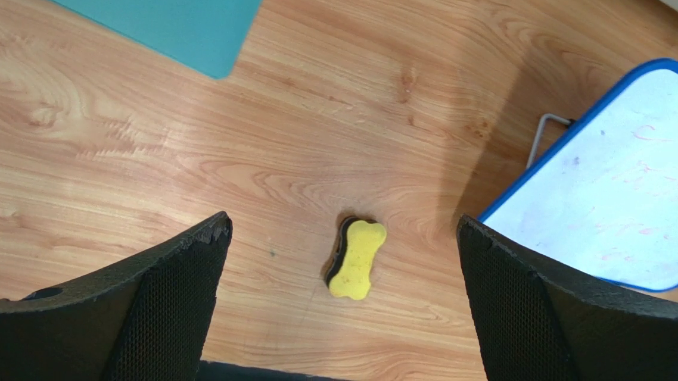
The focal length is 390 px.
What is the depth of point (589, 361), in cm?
6.8
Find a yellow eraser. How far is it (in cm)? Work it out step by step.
Location: (361, 234)
Edge pixels: (344, 296), (366, 221)
Size in the image = √((366 - 344)² + (296 - 221)²) = 78 px
Actual size ≈ 7.0 cm
Distance = focal length · actual size / size in the image = 390 · 7.0 / 78 = 35.0 cm
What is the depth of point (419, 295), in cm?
38.7
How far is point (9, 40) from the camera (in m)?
0.261
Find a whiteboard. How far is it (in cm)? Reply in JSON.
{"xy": [610, 207], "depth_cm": 32.7}
